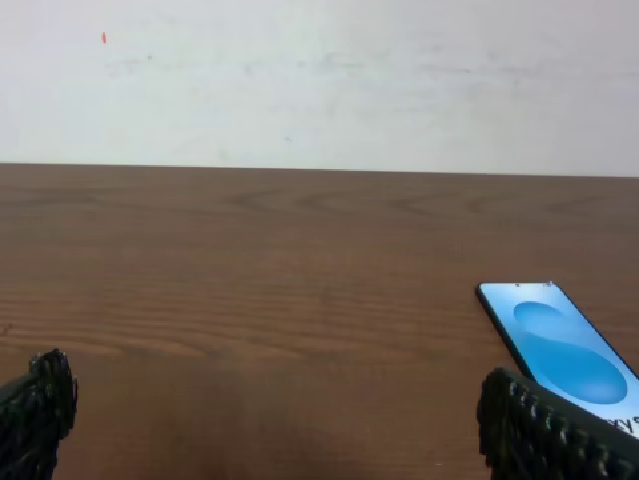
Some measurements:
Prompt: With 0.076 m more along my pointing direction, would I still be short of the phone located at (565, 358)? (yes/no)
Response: Yes.

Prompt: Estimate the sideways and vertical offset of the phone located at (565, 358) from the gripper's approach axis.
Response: Right by 0.212 m and down by 0.144 m.

